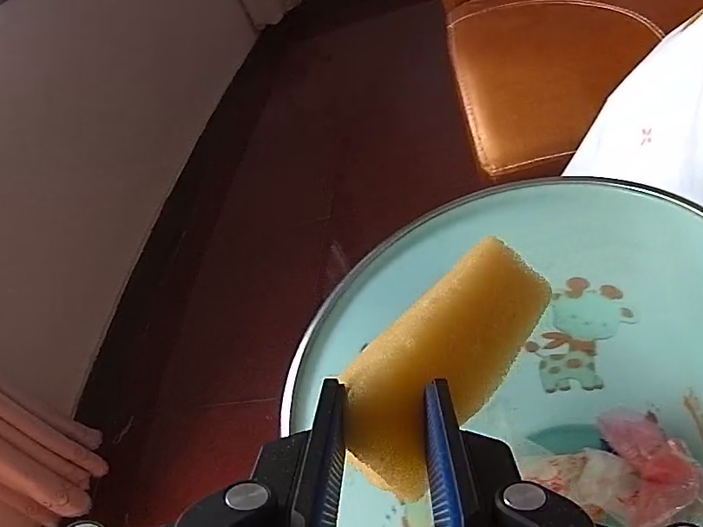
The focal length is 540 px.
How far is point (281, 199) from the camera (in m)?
1.533
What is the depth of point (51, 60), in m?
1.086
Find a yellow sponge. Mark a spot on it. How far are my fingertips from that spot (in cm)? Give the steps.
Where the fingertips would meet: at (381, 404), depth ~ 13.1 cm
Yellow sponge: at (466, 330), depth ~ 13.9 cm
Forward = object depth - fingertip depth = 13.9 - 13.1 = 0.8 cm
Right of the fingertips ~ 2.2 cm
Down from the fingertips ~ -1.8 cm
Distance = sqrt(forward**2 + right**2 + down**2) = sqrt(0.8**2 + 2.2**2 + (-1.8)**2) = 3.0 cm
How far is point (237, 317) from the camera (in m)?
1.240
